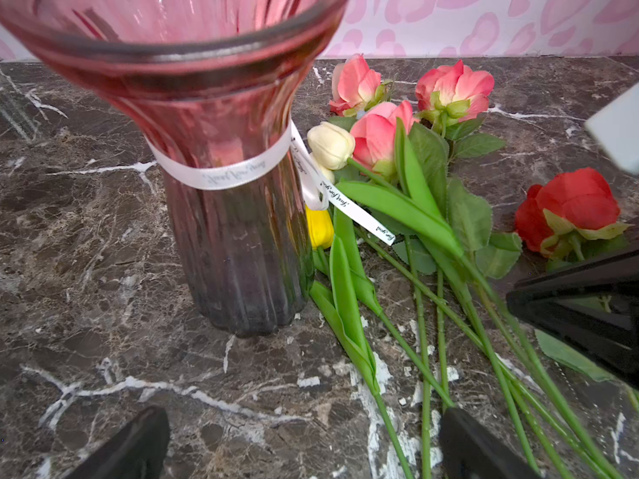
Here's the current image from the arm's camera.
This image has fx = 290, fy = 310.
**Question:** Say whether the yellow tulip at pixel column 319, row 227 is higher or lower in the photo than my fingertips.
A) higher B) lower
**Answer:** A)

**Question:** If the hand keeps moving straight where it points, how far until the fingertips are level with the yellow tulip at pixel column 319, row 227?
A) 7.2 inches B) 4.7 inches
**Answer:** A)

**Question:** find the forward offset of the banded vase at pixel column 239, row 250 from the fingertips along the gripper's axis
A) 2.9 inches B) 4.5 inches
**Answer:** A)

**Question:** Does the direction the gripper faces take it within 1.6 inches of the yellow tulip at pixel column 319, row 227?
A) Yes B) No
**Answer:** A)

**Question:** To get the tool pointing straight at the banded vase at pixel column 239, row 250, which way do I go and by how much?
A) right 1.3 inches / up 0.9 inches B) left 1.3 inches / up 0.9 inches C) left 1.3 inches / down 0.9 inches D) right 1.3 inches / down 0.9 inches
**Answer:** B)

